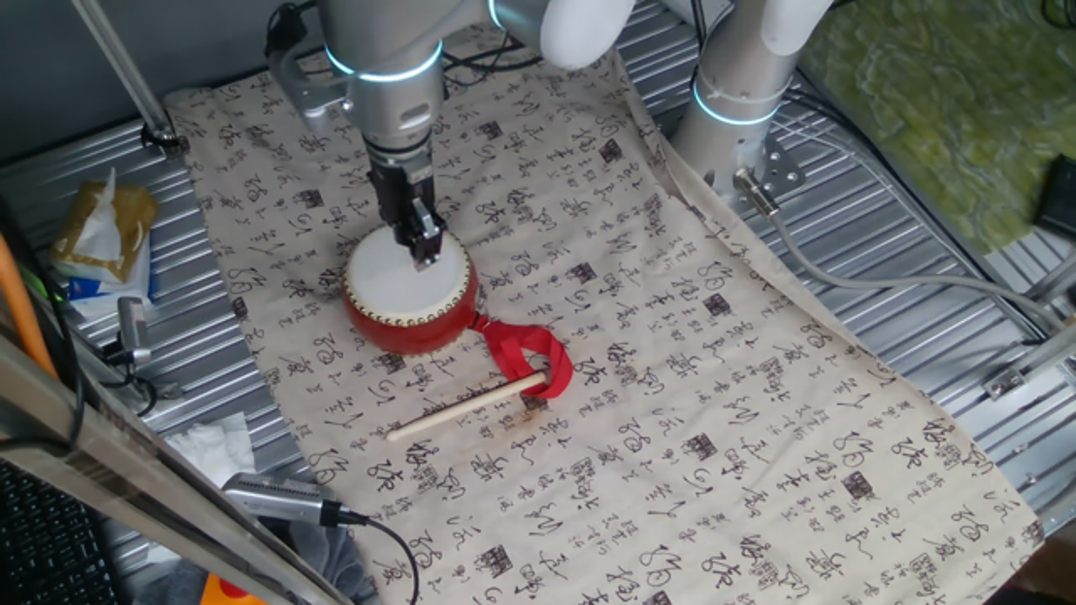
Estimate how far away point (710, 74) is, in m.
1.043
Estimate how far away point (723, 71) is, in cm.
101.8
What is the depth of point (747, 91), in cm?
102.5
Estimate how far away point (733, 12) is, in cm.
95.9
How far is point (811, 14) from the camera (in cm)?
91.9
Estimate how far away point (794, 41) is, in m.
0.955
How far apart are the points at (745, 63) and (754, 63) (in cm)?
1.1
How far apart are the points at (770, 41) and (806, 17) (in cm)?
4.7
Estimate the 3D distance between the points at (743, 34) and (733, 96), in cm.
9.8
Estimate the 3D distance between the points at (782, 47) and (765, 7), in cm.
7.8
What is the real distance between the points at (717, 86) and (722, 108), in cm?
3.5
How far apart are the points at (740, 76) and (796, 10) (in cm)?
12.6
